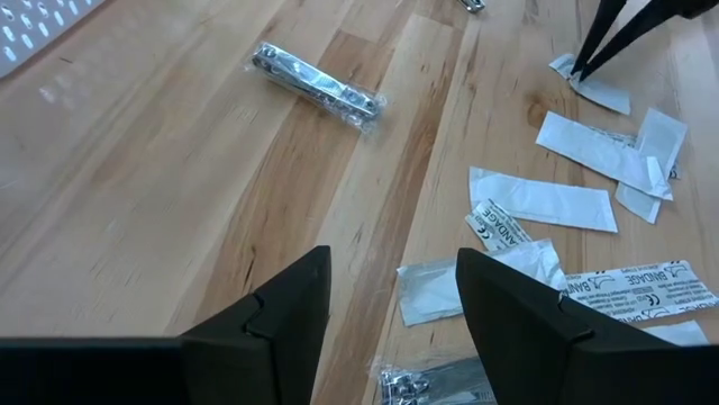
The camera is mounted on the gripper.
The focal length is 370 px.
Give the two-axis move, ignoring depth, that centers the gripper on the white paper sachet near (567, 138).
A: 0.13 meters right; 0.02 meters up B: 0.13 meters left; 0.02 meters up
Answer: A
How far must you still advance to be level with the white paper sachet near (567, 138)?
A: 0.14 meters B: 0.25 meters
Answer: A
